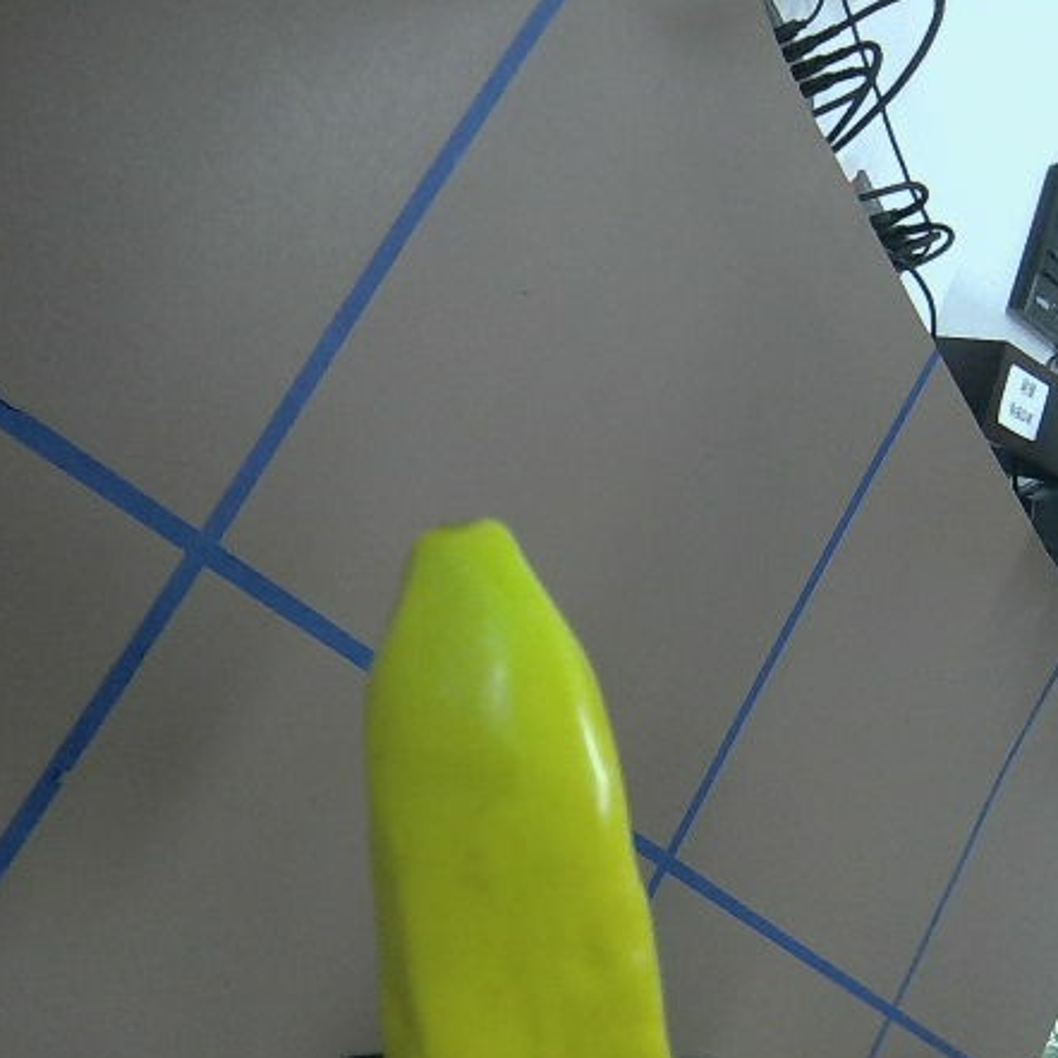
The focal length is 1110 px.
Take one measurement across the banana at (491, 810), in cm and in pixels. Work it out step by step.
Actual span ≈ 3.4 cm
Endpoints: (371, 818), (624, 802)
Apparent span = sqrt((624 - 371)^2 + (818 - 802)^2) = 254 px
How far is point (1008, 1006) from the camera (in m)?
1.115
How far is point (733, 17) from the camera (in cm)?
57.9
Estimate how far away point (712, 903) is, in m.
0.738
